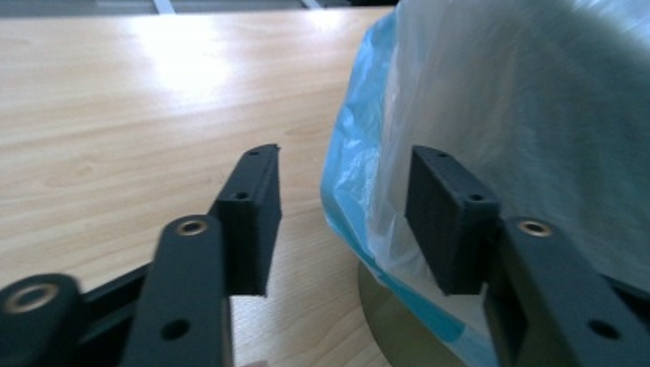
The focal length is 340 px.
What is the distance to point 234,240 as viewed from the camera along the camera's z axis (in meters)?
0.079

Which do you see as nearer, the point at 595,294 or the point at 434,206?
the point at 595,294

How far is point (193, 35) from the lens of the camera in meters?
0.369

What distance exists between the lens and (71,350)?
0.057 meters

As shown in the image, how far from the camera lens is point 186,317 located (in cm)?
5.3

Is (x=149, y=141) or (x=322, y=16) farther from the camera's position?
(x=322, y=16)

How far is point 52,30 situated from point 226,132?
0.202m

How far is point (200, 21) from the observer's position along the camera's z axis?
0.388m

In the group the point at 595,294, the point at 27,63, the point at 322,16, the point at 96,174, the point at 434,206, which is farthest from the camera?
the point at 322,16

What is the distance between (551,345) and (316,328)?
177 millimetres

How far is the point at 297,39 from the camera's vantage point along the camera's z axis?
16.32 inches

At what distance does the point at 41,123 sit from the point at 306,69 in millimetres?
245

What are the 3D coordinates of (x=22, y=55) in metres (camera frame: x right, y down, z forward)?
(-0.259, -0.110, 0.290)

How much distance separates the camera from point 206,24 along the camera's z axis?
0.388 metres

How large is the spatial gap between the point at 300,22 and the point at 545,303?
0.456 meters

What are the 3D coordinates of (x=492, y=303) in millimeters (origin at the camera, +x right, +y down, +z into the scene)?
(36, 26, 74)

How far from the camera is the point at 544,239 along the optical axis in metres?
0.068

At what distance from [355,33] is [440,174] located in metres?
0.422

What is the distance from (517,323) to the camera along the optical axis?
0.223 feet

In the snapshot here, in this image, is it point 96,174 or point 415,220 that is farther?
point 96,174

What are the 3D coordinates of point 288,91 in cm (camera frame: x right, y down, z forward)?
(-3.8, -9.4, 34.7)

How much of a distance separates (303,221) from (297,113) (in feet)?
0.400

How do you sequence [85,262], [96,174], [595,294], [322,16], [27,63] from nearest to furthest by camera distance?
[595,294] < [85,262] < [96,174] < [27,63] < [322,16]
